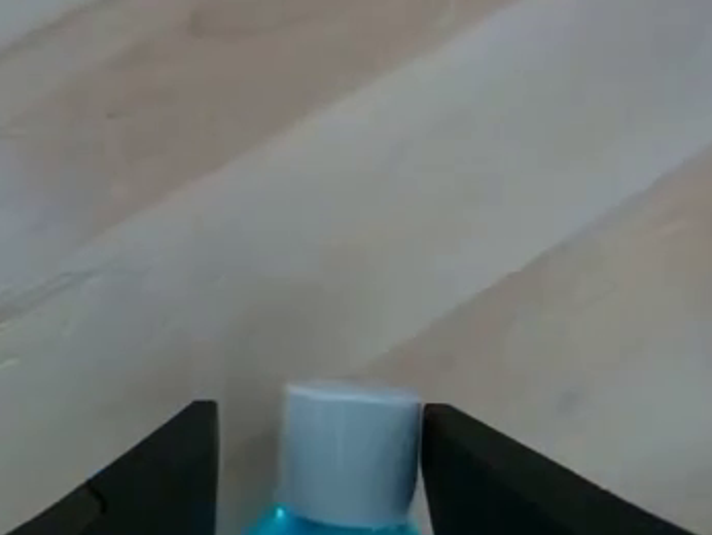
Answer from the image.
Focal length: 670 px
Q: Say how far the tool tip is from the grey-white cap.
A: ~13 millimetres
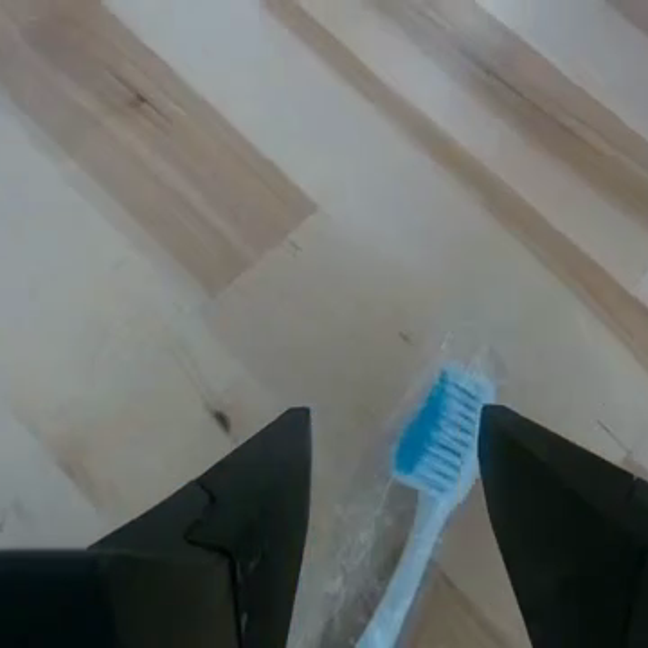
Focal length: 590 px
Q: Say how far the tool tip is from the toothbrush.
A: ~27 millimetres
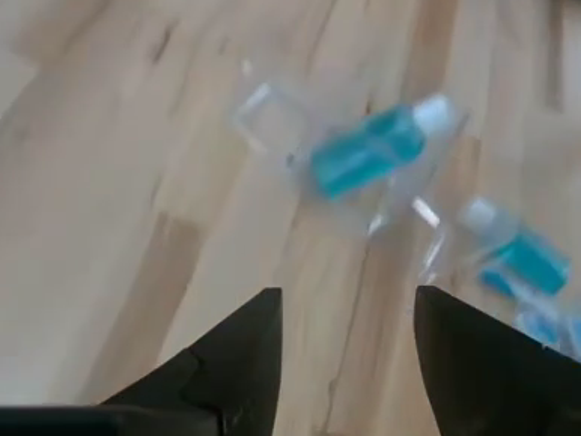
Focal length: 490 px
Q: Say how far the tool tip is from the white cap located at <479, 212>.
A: ~294 millimetres
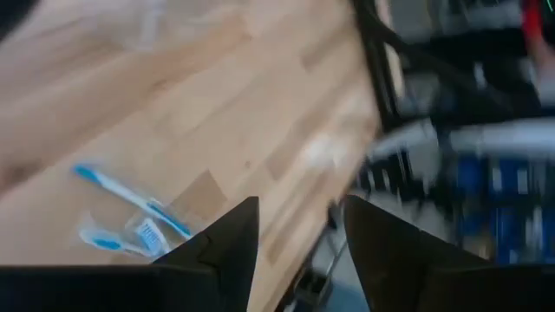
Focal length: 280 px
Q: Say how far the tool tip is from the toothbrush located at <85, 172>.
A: ~193 millimetres
